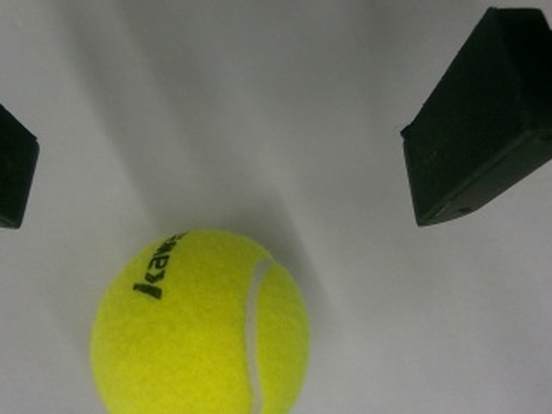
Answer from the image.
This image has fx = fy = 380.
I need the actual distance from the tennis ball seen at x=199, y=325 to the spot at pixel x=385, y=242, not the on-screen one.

92 millimeters.

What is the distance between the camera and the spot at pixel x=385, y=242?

156 millimeters.

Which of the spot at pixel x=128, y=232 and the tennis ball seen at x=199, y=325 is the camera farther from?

The spot at pixel x=128, y=232.

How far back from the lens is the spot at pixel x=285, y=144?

146 millimeters.

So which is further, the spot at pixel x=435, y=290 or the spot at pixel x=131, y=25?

The spot at pixel x=435, y=290.

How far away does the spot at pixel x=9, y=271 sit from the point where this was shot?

142 millimeters.

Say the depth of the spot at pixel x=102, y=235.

144 millimeters.

